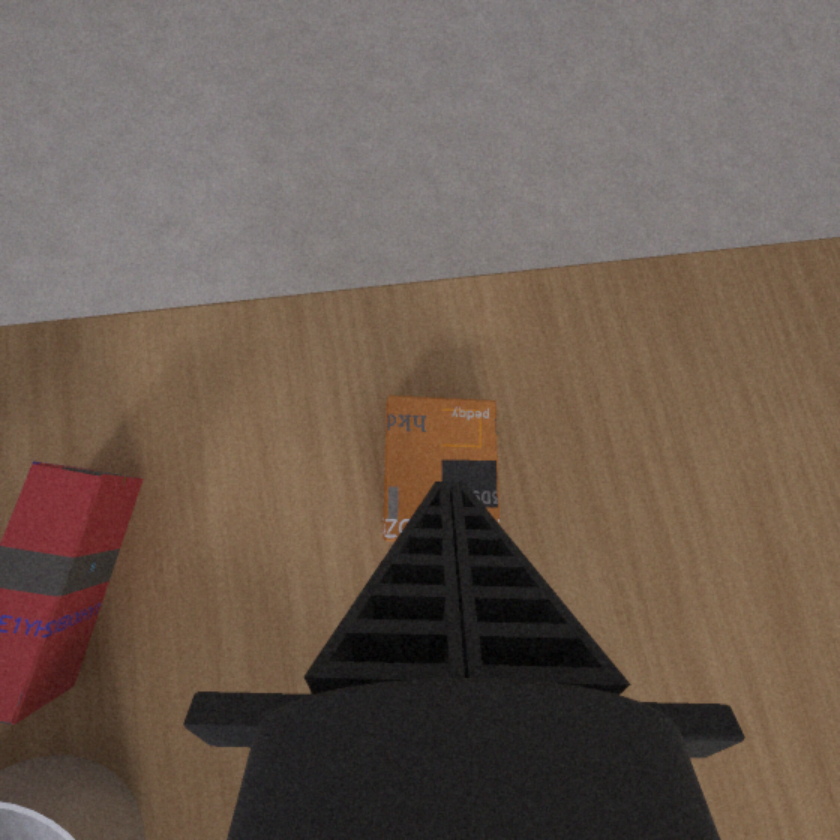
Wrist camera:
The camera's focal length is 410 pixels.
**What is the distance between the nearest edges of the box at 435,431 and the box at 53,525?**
90mm

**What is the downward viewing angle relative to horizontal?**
75°

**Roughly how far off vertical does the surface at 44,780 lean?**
13°

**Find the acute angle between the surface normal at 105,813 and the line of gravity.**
77°

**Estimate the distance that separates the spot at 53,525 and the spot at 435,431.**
126mm

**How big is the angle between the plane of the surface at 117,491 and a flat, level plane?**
90°

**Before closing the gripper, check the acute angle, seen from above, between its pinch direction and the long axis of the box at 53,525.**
81°

